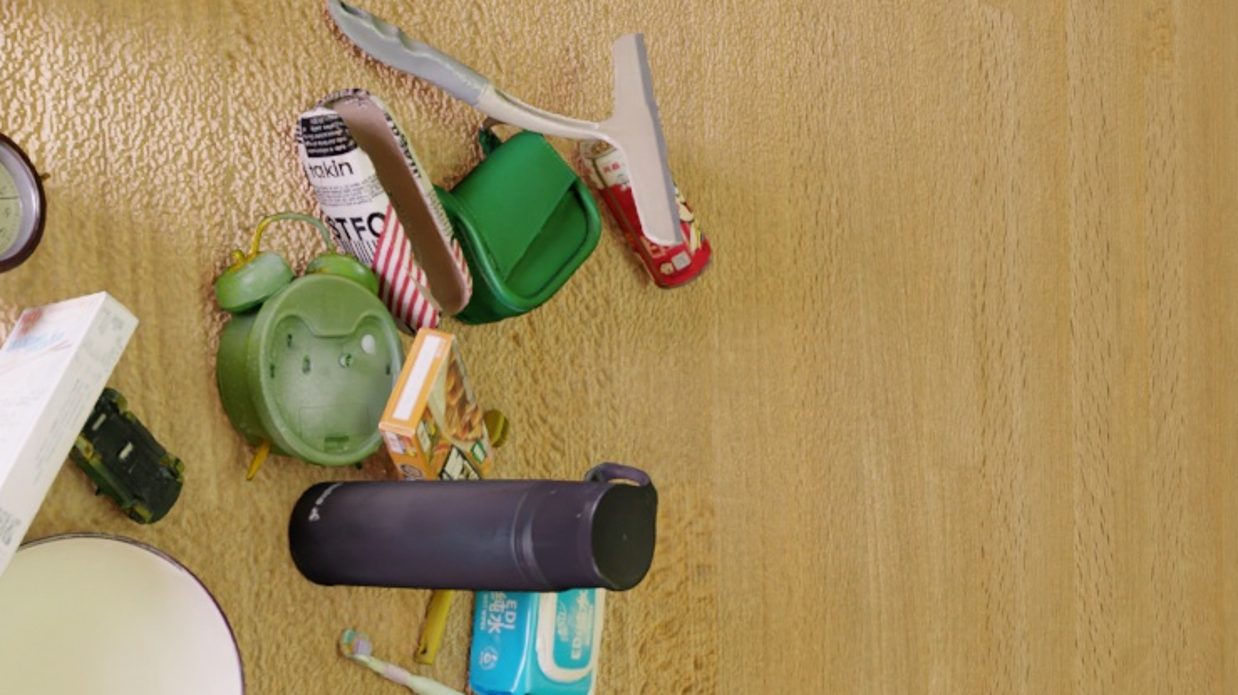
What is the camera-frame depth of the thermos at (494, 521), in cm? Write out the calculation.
Edges: (287, 528), (655, 528)
True size across the line of sight ≈ 21.9 cm
Apparent size = 655 − 287 = 368 px
Focal length ≈ 1540 px
Distance = focal length × true size ÷ apparent size = 1540 × 21.9 ÷ 368 = 91.6 cm
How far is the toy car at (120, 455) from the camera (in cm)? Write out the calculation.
Edges: (87, 418), (170, 510)
True size across the line of sight ≈ 6.9 cm
Apparent size = √((170 − 87)² + (510 − 418)²) = 124 px
Distance = focal length × true size ÷ apparent size = 1540 × 6.9 ÷ 124 = 85.7 cm
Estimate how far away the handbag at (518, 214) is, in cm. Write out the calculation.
Edges: (487, 127), (487, 323)
True size across the line of sight ≈ 13.6 cm
Apparent size = 323 − 127 = 196 px
Distance = focal length × true size ÷ apparent size = 1540 × 13.6 ÷ 196 = 106.9 cm
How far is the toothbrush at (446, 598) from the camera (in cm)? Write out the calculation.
Edges: (499, 411), (425, 666)
True size across the line of sight ≈ 18.5 cm
Apparent size = √((499 − 425)² + (666 − 411)²) = 266 px
Distance = focal length × true size ÷ apparent size = 1540 × 18.5 ÷ 266 = 107.1 cm
